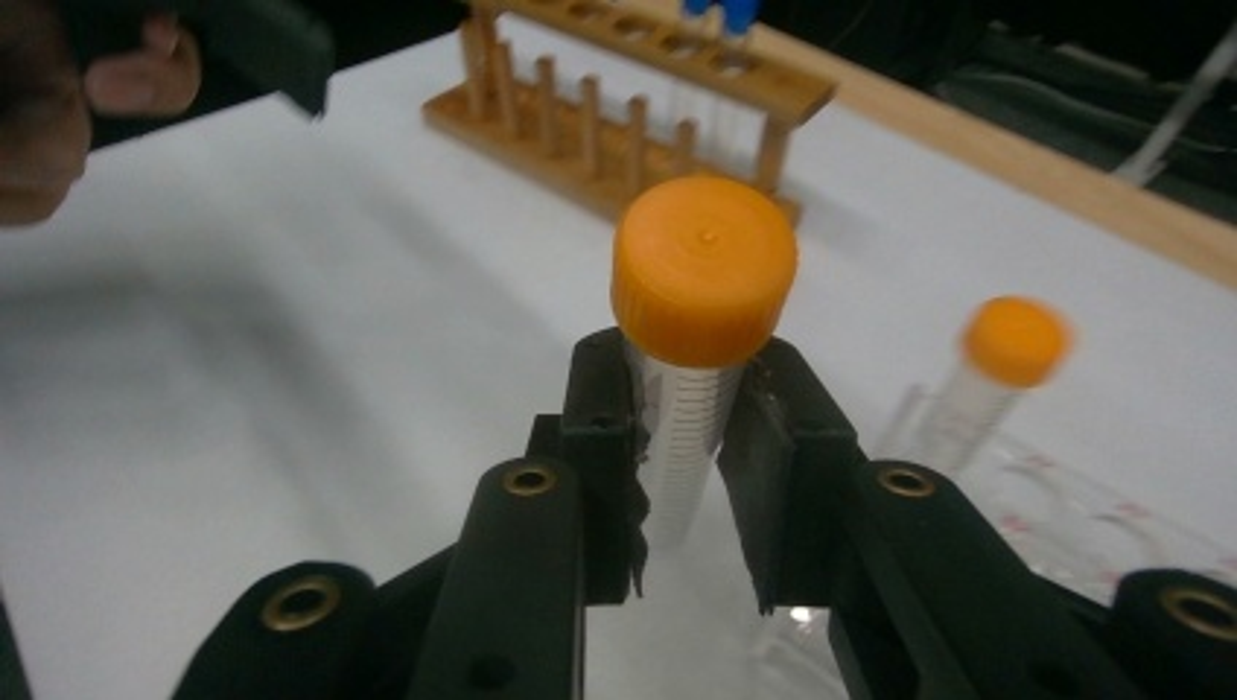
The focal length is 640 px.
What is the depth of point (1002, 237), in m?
0.352
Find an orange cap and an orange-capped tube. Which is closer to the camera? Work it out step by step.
Orange cap: at (1016, 342), depth ≈ 14.5 cm
Orange-capped tube: at (707, 252), depth ≈ 5.9 cm
Comparison: 5.9 < 14.5
Closer to the camera: orange-capped tube
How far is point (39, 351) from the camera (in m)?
0.292
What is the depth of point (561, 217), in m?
0.358
